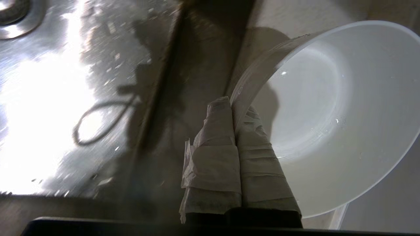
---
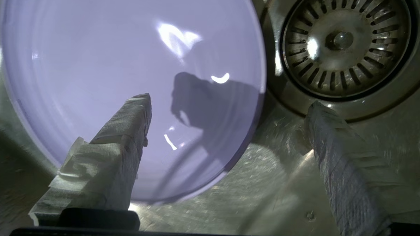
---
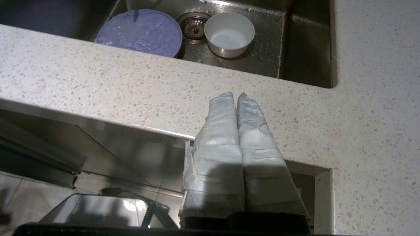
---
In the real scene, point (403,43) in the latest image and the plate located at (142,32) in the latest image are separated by 20 in, point to point.
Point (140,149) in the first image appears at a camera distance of 15 in.
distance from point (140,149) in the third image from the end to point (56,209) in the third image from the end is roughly 6 in
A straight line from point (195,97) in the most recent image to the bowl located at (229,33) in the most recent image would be 15 in long.
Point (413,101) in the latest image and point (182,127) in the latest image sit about 11 in from each other.
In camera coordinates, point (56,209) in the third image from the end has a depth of 13 in.
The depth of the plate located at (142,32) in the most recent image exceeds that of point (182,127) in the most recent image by 12 in.
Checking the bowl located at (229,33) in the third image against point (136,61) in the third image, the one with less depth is point (136,61) in the third image.
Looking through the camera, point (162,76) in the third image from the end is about 15 in away.
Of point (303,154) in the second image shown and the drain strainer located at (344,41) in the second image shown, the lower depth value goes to the drain strainer located at (344,41) in the second image shown.
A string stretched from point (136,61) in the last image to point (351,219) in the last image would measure 11 in.
